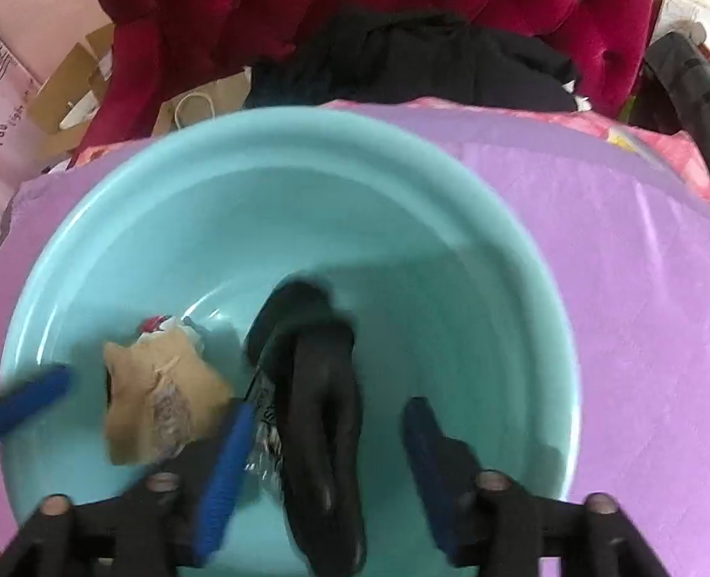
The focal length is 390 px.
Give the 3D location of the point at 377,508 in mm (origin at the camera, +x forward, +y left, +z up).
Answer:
(175, -13, -112)

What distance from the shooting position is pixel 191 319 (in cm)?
22.6

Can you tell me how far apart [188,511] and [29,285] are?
0.175 m

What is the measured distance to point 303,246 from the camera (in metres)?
0.216

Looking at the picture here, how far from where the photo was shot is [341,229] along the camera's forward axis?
200mm

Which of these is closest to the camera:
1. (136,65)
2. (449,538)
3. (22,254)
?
(449,538)

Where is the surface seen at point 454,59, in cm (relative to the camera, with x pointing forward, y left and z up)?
(52.5, -16.3, 36.4)

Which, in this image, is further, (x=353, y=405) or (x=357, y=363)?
(x=357, y=363)

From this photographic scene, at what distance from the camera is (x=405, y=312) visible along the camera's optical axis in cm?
20.3

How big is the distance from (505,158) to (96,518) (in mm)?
289

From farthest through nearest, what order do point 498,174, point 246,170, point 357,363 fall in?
point 498,174 > point 357,363 > point 246,170

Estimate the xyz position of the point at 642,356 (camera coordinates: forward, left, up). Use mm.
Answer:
(185, -176, -38)

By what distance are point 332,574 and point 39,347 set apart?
0.621 feet

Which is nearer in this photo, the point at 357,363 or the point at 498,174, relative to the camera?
the point at 357,363

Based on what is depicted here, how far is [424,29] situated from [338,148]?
1.670 feet

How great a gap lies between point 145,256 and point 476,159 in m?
0.225

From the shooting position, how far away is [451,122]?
272 mm

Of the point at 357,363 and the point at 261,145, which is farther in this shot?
the point at 357,363

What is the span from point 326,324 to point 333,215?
0.184 feet

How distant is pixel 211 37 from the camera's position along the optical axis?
681mm

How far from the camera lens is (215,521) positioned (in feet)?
0.234

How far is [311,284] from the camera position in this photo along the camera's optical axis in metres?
0.212

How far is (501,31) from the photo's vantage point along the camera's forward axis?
1.920 ft
